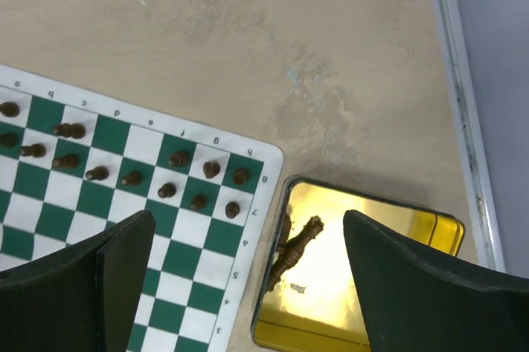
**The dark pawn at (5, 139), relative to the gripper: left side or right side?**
Easy: left.

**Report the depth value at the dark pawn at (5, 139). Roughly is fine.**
Its depth is about 34 centimetres.

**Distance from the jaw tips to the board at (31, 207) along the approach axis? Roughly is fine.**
12 centimetres from the fingertips.

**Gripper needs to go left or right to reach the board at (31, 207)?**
I'm going with left.

